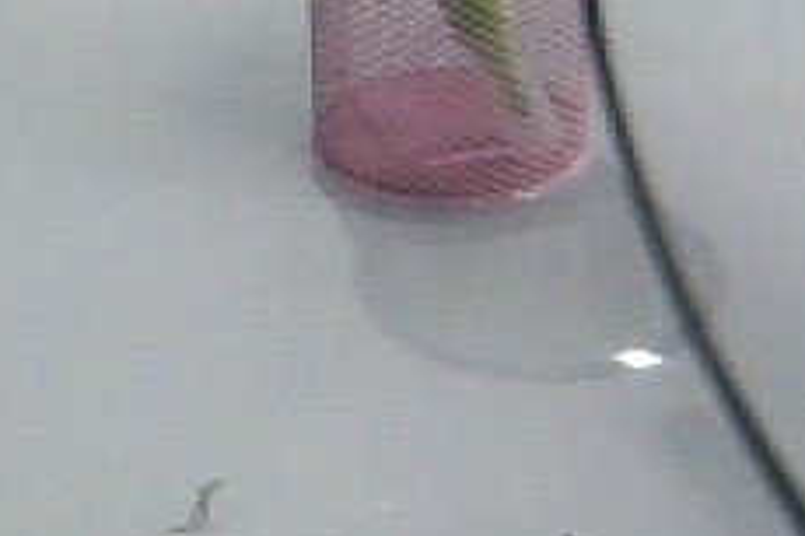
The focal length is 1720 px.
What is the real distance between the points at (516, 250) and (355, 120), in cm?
5.5
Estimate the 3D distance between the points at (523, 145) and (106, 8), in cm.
20.2
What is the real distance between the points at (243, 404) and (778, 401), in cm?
12.2
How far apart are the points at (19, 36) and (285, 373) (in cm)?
21.9
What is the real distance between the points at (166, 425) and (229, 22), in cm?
22.7
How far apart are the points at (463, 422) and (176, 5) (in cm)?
26.1
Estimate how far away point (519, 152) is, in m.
0.459
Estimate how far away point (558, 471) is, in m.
0.370
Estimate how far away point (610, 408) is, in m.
0.389
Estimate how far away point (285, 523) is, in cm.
35.5
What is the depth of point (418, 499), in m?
0.362
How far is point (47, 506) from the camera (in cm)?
36.0
